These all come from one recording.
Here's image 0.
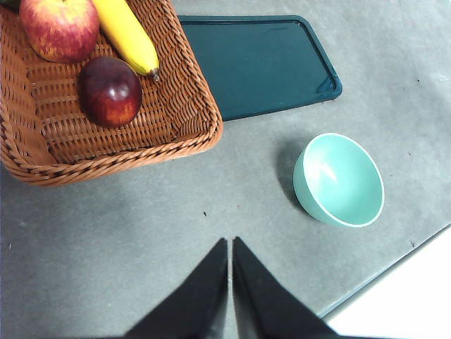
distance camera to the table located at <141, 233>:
323 millimetres
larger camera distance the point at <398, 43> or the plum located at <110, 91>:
the point at <398, 43>
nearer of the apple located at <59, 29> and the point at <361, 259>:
the apple located at <59, 29>
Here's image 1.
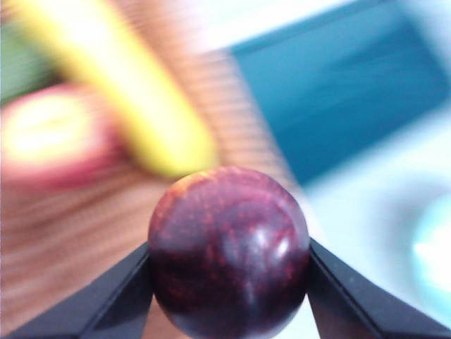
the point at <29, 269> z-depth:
228 millimetres
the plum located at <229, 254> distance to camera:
87 millimetres
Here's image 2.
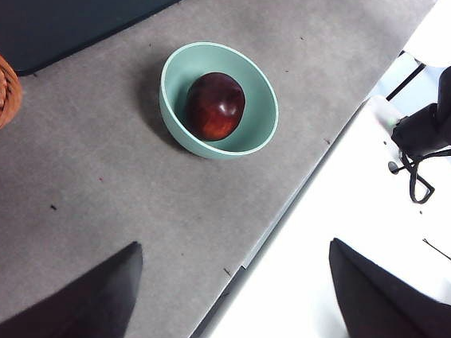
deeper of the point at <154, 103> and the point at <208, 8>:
the point at <208, 8>
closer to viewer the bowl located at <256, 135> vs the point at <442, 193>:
the bowl located at <256, 135>
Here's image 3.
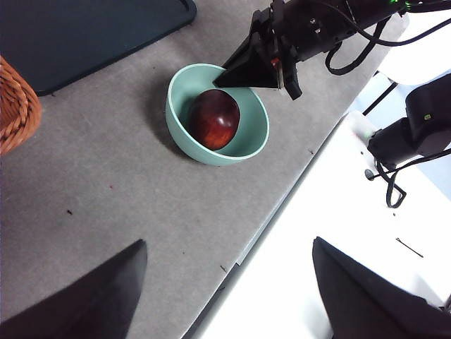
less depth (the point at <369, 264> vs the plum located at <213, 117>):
the plum located at <213, 117>
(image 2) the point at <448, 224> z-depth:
510 millimetres
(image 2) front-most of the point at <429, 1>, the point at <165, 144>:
the point at <165, 144>
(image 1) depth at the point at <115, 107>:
232 millimetres
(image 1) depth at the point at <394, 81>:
339 millimetres
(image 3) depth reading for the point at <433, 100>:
422 millimetres
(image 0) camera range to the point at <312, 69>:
526 millimetres
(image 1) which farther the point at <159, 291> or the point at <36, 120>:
the point at <36, 120>
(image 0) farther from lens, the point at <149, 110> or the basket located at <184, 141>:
the point at <149, 110>
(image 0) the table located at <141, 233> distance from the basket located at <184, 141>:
103 millimetres
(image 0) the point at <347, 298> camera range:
397 millimetres
